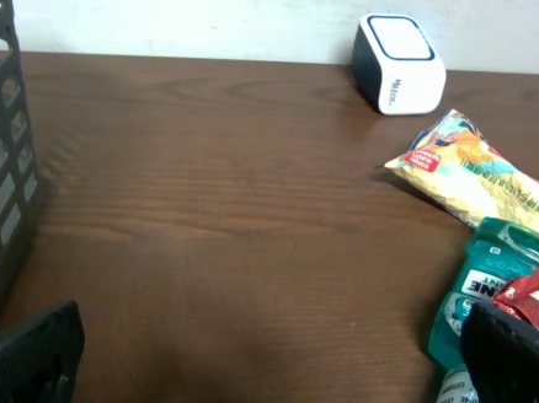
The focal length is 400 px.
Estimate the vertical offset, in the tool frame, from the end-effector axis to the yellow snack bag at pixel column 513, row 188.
Move the gripper 7.3 cm down.
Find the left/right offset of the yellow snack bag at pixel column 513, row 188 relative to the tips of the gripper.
19.7 cm right or so.
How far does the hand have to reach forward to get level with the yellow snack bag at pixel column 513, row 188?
Roughly 21.5 cm.
